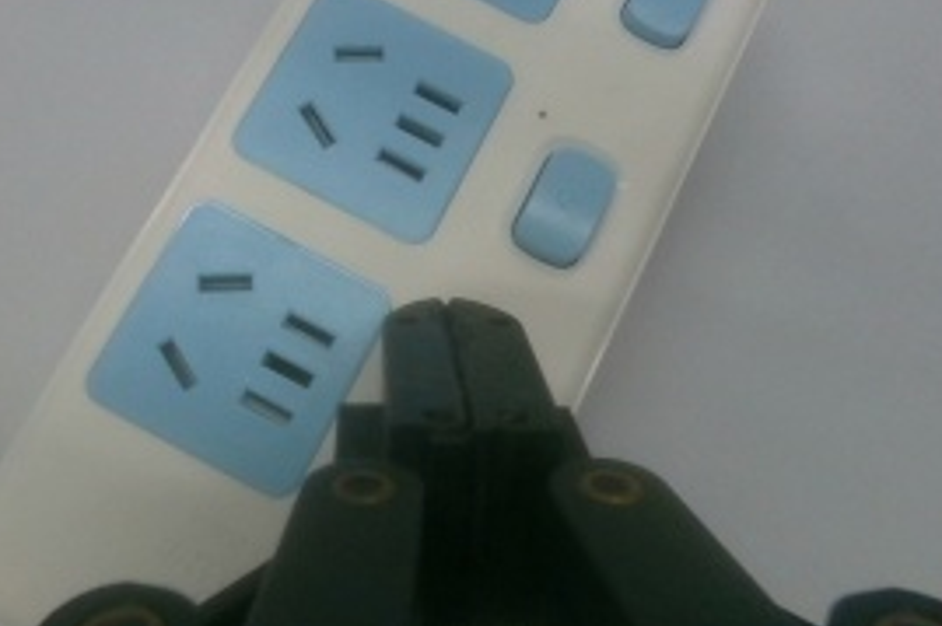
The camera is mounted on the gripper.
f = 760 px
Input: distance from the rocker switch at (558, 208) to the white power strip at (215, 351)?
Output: From the rocker switch at (558, 208) to the white power strip at (215, 351) it is 56mm.
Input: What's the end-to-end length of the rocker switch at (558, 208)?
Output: In real life, the rocker switch at (558, 208) is about 18mm long.
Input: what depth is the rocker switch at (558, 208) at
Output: The camera sees the rocker switch at (558, 208) at a depth of 115mm.
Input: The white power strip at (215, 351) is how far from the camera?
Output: Along the camera's viewing axis, the white power strip at (215, 351) is 110mm out.
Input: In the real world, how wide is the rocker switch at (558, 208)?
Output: Side to side, the width of the rocker switch at (558, 208) is about 12mm.
